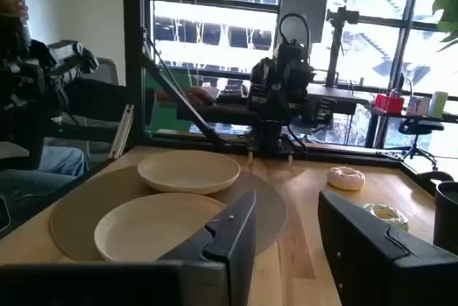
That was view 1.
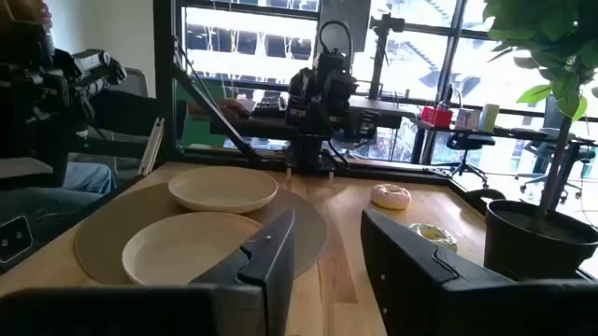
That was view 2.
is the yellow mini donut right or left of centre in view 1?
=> right
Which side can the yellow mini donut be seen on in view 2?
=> right
